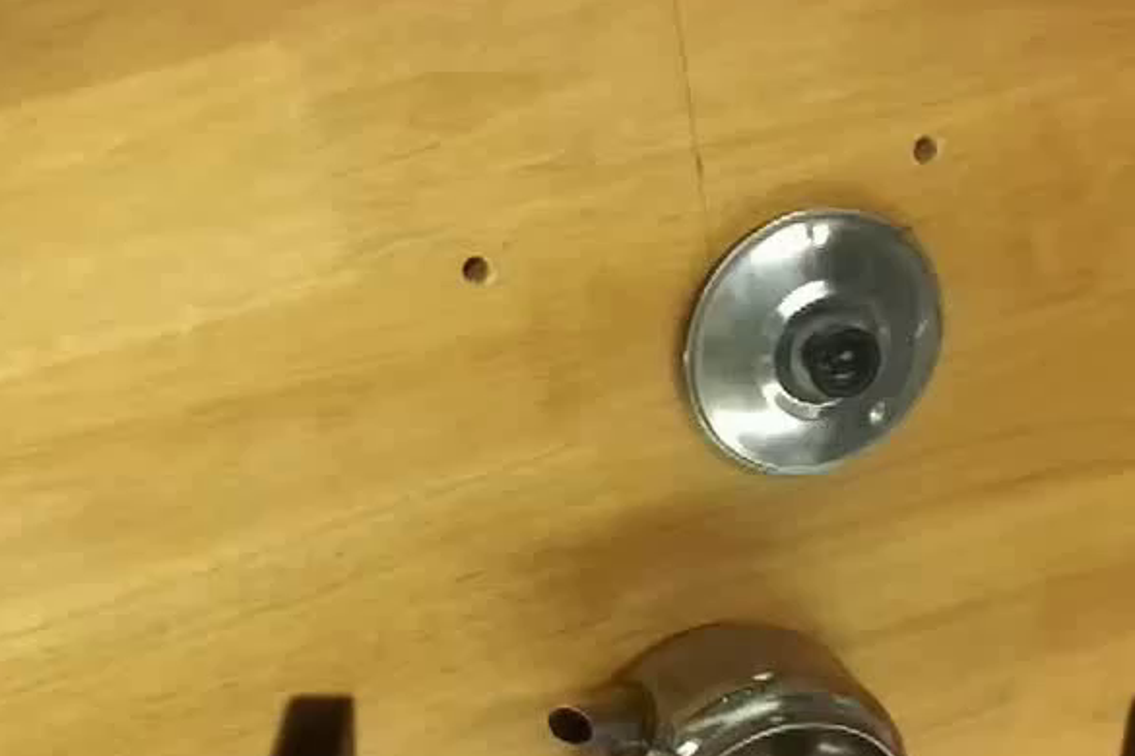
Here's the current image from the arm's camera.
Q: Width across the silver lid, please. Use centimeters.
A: Around 9 centimeters, I'd say.
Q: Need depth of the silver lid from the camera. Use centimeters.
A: Close to 49 centimeters.
